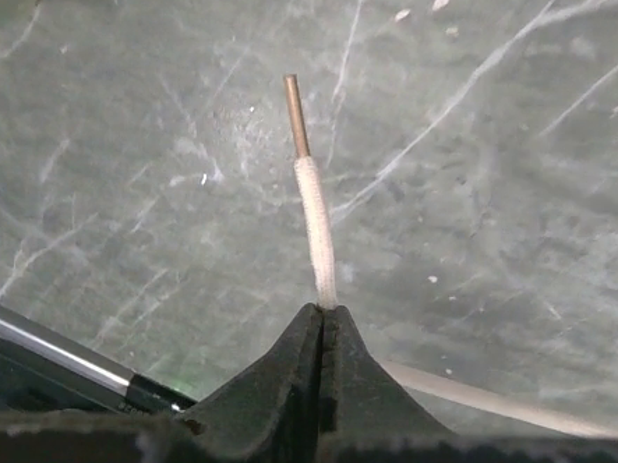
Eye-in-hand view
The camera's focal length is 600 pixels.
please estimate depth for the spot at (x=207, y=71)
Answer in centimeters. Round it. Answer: Looks like 23 cm.
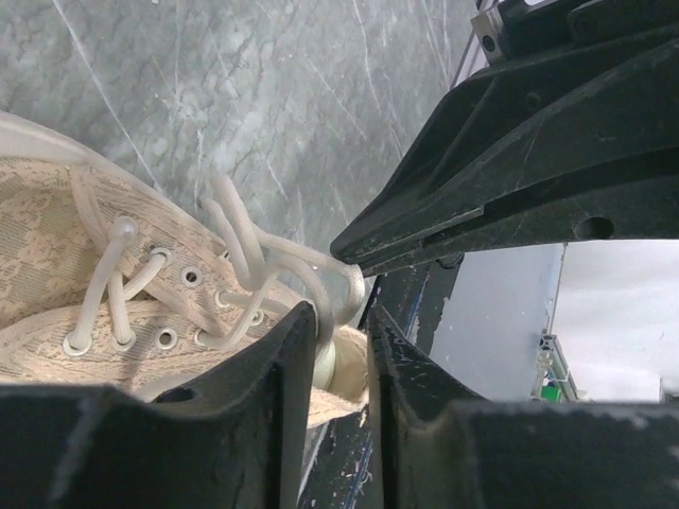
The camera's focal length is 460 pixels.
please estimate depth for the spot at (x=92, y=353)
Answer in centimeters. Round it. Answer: Looks like 16 cm.
